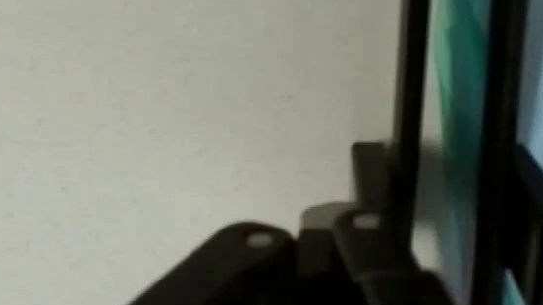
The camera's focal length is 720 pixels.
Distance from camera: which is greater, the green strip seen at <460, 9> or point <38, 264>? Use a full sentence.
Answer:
Comparing how far the green strip seen at <460, 9> and point <38, 264> are from the camera, the farther is point <38, 264>.
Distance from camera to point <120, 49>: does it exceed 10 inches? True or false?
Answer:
False
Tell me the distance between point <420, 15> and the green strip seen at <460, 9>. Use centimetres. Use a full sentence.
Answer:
The real-world distance between point <420, 15> and the green strip seen at <460, 9> is approximately 0.9 centimetres.
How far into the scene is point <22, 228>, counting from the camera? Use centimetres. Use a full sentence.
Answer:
Along the camera's viewing axis, point <22, 228> is 18.1 centimetres out.
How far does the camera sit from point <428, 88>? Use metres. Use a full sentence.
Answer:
The estimated depth of point <428, 88> from the camera is 0.164 metres.
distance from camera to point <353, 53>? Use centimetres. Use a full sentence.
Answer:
Measured from the camera, point <353, 53> is 16.4 centimetres away.
